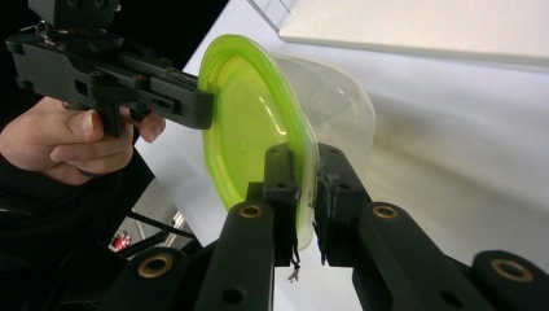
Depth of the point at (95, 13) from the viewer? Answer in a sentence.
That's 19.3 centimeters.
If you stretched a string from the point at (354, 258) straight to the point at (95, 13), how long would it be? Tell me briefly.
approx 22.5 centimeters
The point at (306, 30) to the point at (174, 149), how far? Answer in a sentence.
That's roughly 24.9 centimeters.
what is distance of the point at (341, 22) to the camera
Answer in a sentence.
The depth is 28.0 centimeters.
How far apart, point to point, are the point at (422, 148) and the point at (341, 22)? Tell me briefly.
About 15.7 centimeters.
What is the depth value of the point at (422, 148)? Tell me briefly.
Roughly 19.7 centimeters.
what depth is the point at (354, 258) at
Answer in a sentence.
It's roughly 7.4 centimeters from the lens.
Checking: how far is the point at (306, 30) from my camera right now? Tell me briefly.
Somewhere near 31.2 centimeters.
